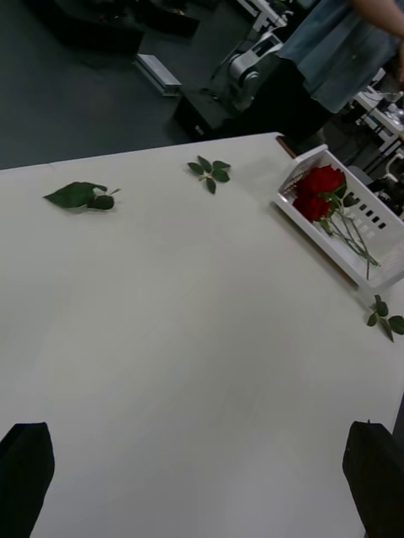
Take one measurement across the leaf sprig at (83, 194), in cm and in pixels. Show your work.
Actual size: about 9.3 cm
Endpoints: (51, 193), (112, 196)
Size in pixels = sqrt((112 - 51)^2 + (196 - 193)^2) = 61 px
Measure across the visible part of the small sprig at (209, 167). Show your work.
Actual size: about 8.9 cm
Endpoints: (199, 155), (223, 182)
Size in pixels = sqrt((223 - 199)^2 + (182 - 155)^2) = 36 px
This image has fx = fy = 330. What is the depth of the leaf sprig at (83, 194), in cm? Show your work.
Depth = focal length * actual size / size in pixels = 330 * 9.3 / 61 = 50.3 cm
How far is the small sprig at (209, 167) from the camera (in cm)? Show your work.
Depth = focal length * actual size / size in pixels = 330 * 8.9 / 36 = 81.6 cm
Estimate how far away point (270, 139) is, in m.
1.083
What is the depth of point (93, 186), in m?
0.530
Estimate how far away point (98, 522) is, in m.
0.316
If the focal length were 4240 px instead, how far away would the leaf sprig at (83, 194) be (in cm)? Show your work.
Depth = focal length * actual size / size in pixels = 4240 * 9.3 / 61 = 646.4 cm
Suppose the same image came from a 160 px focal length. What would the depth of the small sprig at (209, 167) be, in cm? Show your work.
Depth = focal length * actual size / size in pixels = 160 * 8.9 / 36 = 39.6 cm
